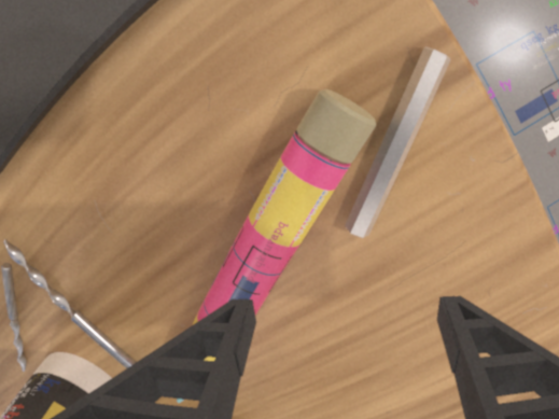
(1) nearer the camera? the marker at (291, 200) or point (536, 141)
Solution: marker at (291, 200)
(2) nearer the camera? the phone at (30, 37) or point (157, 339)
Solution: phone at (30, 37)
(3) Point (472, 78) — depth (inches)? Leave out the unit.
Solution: 3.9
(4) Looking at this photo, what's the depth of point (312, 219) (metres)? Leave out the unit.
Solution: 0.109
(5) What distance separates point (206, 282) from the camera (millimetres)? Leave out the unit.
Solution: 139
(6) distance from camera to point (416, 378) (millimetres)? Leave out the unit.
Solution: 141
